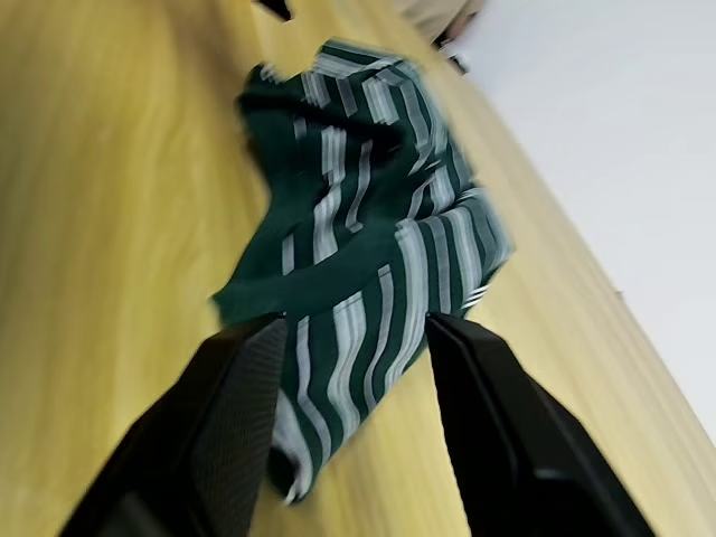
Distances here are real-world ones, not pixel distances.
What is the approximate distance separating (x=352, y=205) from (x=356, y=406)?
0.11 meters

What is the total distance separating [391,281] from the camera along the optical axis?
0.477 ft

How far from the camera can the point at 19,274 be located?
10.8cm

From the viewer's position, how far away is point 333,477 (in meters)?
0.14

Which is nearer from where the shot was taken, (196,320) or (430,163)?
(196,320)

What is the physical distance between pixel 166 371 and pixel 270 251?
0.07m

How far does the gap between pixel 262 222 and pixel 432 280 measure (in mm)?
96

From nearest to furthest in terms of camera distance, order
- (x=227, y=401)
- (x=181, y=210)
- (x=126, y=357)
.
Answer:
(x=227, y=401)
(x=126, y=357)
(x=181, y=210)

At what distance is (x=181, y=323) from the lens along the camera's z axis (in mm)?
132

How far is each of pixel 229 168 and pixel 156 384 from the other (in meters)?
0.13

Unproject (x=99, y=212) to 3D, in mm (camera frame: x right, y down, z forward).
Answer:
(-103, -31, 136)

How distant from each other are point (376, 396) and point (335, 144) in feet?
0.47

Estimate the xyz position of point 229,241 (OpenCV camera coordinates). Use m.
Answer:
(-0.062, -0.023, 0.166)

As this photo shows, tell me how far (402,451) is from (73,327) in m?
0.14

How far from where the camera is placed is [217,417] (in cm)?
5.9

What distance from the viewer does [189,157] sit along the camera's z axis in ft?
0.58

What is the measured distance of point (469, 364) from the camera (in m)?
0.07

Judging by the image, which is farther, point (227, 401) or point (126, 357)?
point (126, 357)

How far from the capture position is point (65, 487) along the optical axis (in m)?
0.09

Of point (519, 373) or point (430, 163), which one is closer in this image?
point (519, 373)

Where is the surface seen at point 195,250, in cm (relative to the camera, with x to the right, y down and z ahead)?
(-7.2, -1.7, 15.1)

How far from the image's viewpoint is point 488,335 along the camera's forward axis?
0.08 metres

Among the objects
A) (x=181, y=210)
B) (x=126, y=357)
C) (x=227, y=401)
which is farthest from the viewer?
(x=181, y=210)
